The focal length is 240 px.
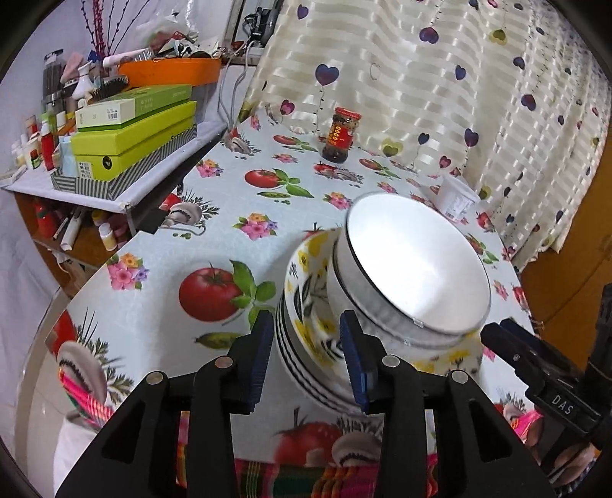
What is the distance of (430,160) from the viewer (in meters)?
0.665

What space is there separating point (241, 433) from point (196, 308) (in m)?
0.125

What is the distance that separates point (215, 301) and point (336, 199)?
0.938 ft

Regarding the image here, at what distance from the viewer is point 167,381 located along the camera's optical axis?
6.4 cm

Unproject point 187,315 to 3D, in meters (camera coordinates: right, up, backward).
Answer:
(-0.113, -0.056, -0.203)

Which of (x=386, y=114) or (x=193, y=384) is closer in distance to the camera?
(x=193, y=384)

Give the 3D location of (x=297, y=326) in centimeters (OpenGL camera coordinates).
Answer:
(-0.4, -4.1, -13.6)

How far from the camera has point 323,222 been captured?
0.354m

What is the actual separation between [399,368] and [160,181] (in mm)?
463

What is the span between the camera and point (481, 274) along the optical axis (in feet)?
0.457

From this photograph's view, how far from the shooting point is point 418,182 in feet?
2.076

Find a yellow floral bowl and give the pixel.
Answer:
[312, 302]

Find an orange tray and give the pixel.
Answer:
(170, 71)

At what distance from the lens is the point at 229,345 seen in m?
0.195

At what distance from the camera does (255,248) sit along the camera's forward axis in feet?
0.939

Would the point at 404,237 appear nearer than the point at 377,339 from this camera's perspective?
No

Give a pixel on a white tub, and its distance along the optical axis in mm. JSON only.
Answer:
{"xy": [457, 201], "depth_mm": 468}

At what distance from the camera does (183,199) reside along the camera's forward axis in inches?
12.50

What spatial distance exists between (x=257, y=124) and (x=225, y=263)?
0.467 m

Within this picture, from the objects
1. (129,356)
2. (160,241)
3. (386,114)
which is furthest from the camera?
(386,114)

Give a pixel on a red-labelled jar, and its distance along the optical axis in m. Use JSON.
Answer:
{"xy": [339, 134], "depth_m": 0.495}
